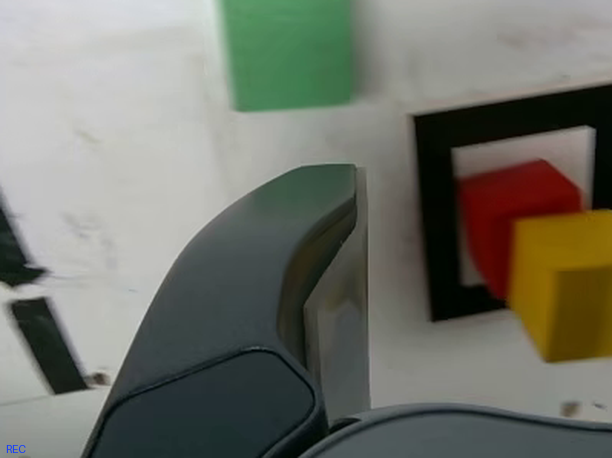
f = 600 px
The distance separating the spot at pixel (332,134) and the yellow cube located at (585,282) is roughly 114 millimeters.
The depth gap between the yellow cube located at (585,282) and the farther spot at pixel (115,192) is 63 millimeters.
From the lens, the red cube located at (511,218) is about 226 millimeters away.
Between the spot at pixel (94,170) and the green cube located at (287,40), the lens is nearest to the green cube located at (287,40).
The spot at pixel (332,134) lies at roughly 249 millimeters from the camera.
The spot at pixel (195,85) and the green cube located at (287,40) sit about 53 millimeters from each other.
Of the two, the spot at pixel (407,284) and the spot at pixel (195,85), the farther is the spot at pixel (407,284).
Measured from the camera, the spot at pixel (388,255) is 275 millimeters away.
